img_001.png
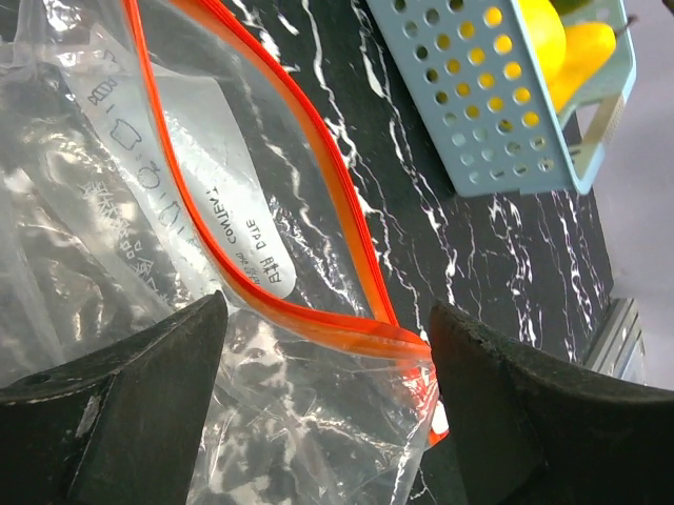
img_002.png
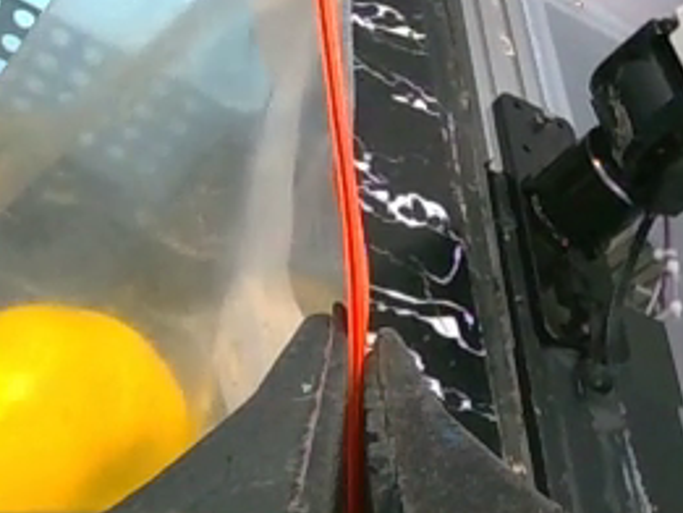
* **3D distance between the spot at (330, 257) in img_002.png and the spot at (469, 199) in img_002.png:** 48.3 centimetres
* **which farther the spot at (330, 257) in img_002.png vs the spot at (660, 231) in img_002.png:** the spot at (660, 231) in img_002.png
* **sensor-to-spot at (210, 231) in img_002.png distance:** 18.2 centimetres
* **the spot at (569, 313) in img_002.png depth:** 60.0 centimetres
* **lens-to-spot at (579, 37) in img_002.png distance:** 83.3 centimetres
